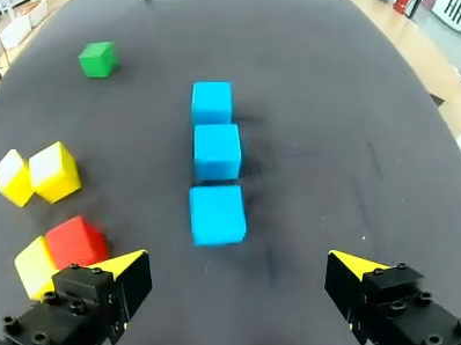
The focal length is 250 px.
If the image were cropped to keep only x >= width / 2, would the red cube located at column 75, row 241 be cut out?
Yes.
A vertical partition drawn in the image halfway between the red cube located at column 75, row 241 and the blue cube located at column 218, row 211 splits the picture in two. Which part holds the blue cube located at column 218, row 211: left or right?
Right.
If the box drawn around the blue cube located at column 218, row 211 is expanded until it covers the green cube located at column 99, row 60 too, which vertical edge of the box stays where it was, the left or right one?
Right.
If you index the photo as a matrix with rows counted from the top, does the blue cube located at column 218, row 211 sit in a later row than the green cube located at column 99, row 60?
Yes.
